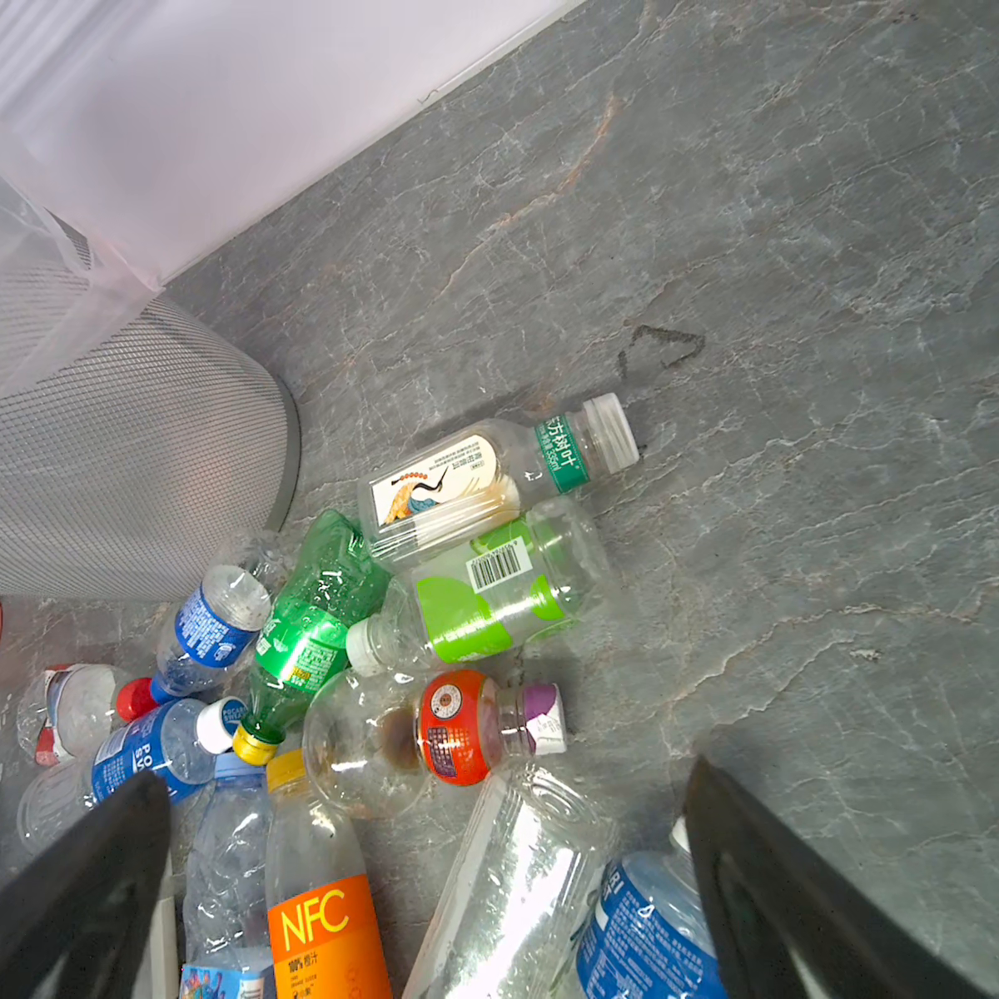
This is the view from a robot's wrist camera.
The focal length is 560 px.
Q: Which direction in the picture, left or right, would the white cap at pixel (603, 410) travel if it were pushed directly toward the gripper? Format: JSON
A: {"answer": "left"}
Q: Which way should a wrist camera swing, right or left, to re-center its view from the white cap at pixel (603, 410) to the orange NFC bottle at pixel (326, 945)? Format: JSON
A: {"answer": "left"}
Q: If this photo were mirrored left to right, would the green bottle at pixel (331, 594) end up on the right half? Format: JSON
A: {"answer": "yes"}
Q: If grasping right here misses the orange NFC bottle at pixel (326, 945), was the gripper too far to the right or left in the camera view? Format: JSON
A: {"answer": "right"}
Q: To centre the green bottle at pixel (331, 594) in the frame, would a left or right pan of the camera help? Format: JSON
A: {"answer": "left"}
